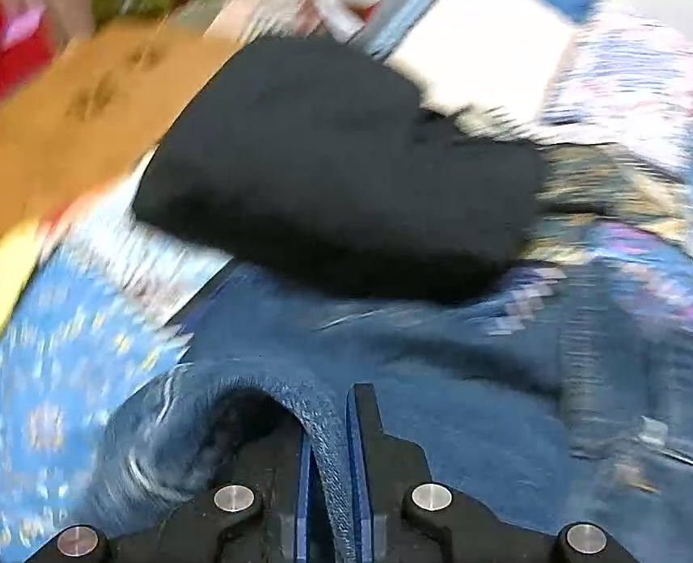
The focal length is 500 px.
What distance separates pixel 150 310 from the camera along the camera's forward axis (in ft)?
1.06

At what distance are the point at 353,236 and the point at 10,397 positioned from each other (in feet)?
0.87

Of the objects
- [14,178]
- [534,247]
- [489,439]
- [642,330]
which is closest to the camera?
[489,439]

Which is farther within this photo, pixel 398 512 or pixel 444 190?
pixel 444 190

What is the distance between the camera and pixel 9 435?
27.3cm

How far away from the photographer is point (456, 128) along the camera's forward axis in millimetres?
451

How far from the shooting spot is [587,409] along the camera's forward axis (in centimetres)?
23.3

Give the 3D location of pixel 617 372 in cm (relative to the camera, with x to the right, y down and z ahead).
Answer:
(14.7, 4.9, 23.8)

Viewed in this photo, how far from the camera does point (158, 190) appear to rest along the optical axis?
341 mm

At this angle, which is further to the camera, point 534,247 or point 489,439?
point 534,247

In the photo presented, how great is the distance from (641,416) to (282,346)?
21.2cm

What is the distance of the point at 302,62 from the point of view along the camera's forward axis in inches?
15.97

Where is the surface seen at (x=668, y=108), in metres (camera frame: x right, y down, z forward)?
(0.378, -0.199, 0.469)

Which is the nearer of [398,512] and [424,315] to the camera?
[398,512]

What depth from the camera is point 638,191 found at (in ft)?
1.19

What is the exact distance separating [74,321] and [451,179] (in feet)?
0.91

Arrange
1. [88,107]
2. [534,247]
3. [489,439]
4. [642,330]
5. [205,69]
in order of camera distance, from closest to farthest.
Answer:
1. [489,439]
2. [642,330]
3. [534,247]
4. [88,107]
5. [205,69]

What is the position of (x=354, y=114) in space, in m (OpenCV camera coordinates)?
(0.007, -0.124, 0.359)

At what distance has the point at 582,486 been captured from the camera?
214 mm

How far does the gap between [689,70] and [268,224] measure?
560mm

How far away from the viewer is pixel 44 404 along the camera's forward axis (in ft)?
0.93

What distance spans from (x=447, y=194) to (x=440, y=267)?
4.4 centimetres

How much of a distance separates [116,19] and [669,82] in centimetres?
160.7
